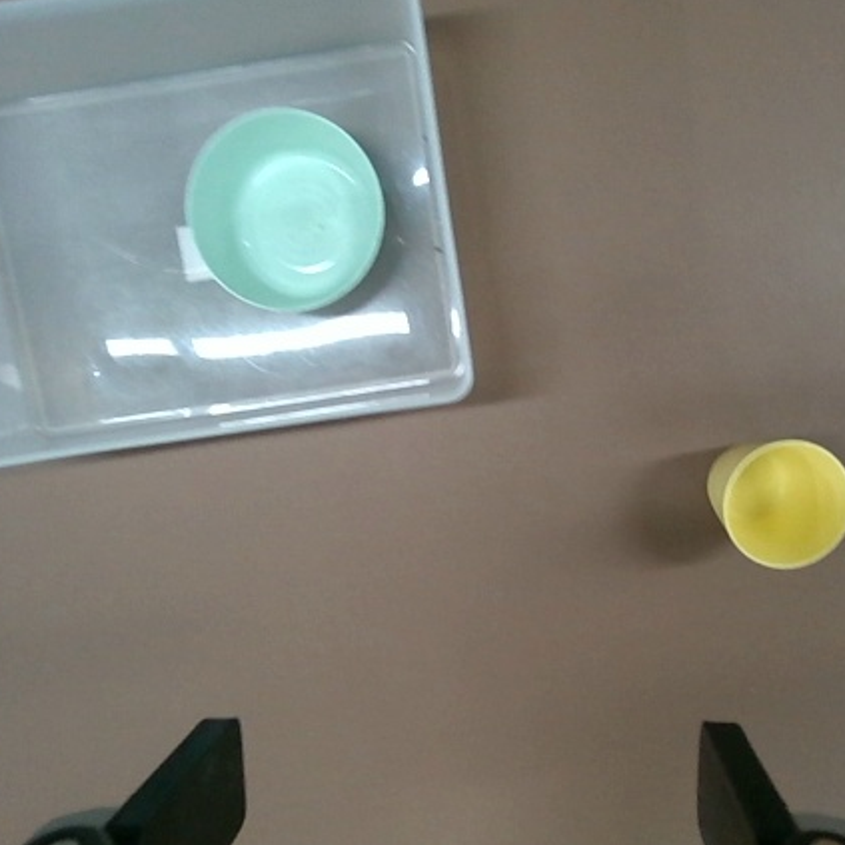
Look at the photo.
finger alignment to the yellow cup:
Right 18.9 cm; up 1.6 cm
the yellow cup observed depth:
52.8 cm
